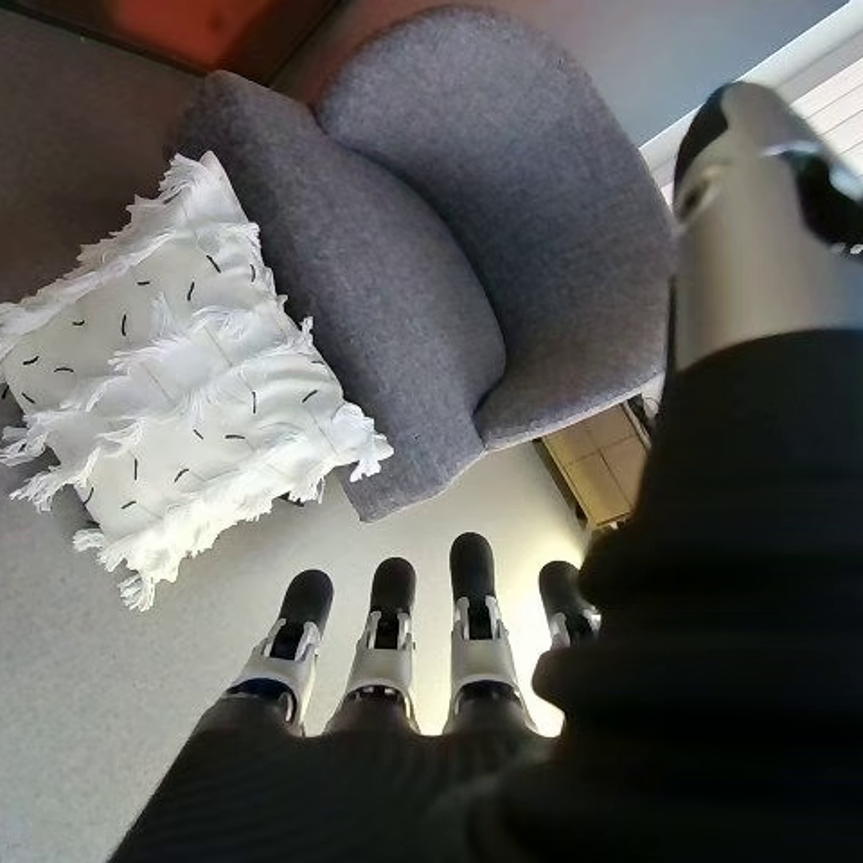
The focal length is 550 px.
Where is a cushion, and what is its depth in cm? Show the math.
Location: (162, 412)
Opposite edges: (77, 267), (234, 525)
Apparent size = sqrt((234 - 77)**2 + (525 - 267)**2) = 302 px
Real size ~ 34.6 cm
Depth = focal length * real size / apparent size = 550 * 34.6 / 302 = 63.0 cm
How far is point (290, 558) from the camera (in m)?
0.940
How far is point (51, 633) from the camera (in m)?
0.637
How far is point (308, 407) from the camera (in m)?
0.654
